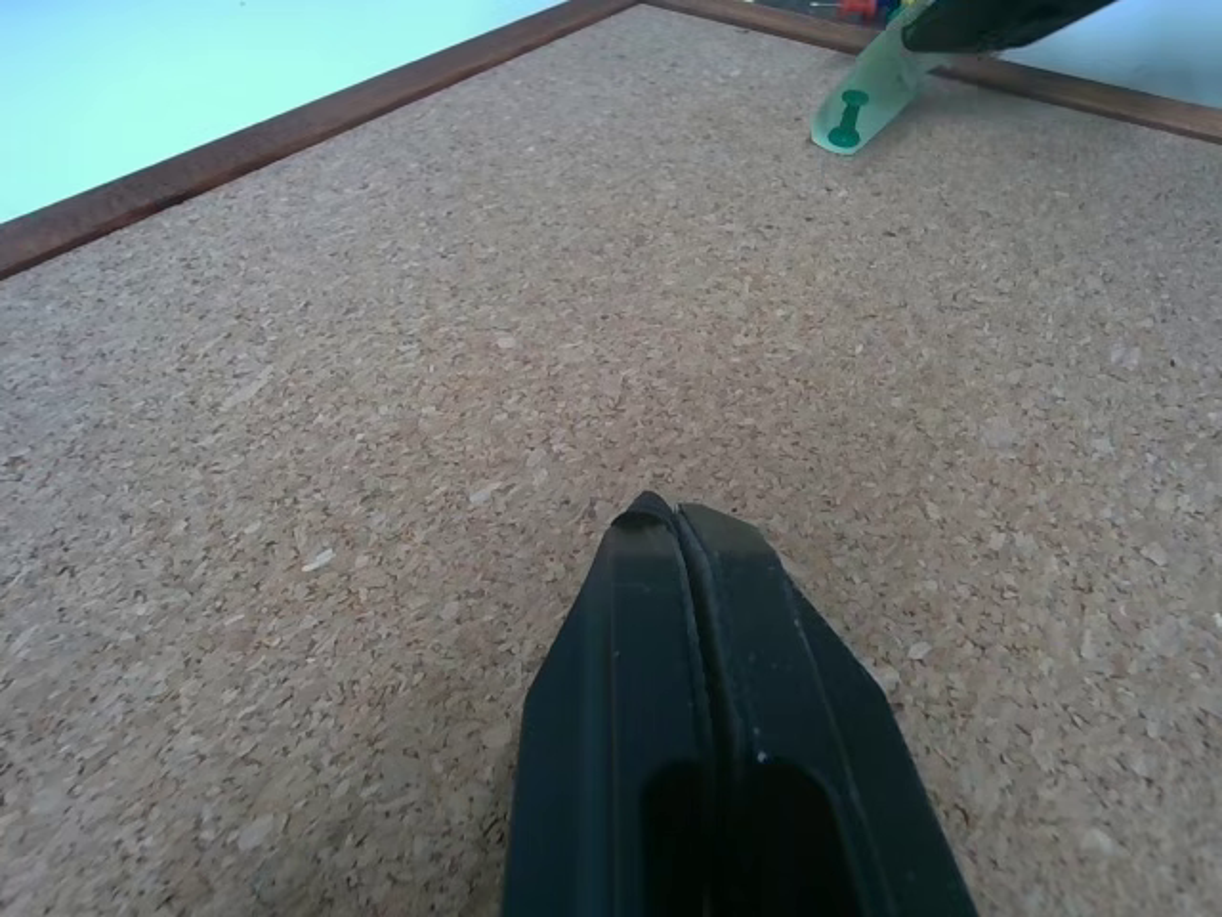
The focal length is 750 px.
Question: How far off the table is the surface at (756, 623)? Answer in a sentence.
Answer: It's 2.8 centimeters up.

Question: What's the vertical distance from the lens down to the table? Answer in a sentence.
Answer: The camera is at 9.2 centimeters.

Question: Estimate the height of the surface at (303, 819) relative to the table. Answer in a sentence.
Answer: It's 0.0 centimeters up.

